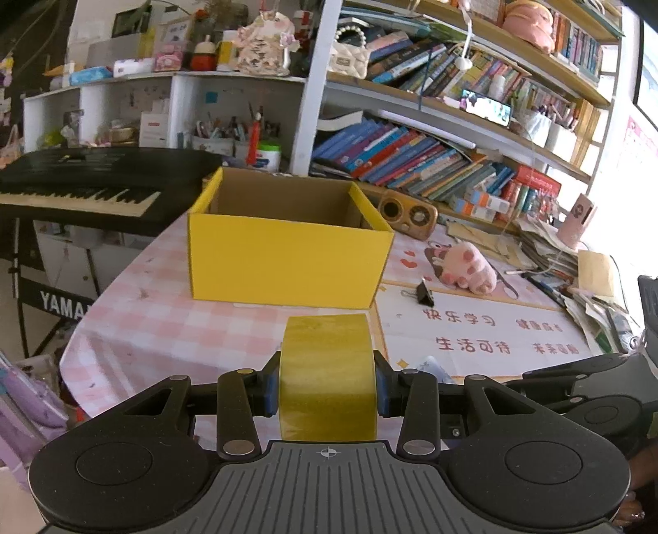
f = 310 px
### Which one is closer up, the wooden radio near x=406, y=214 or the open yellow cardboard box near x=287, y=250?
The open yellow cardboard box.

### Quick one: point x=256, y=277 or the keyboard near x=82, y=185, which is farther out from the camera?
The keyboard near x=82, y=185.

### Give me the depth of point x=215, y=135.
82.1 centimetres.

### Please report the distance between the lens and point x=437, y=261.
60.4 centimetres.

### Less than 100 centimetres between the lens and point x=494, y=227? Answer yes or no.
Yes.

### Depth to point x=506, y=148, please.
85.8 centimetres.

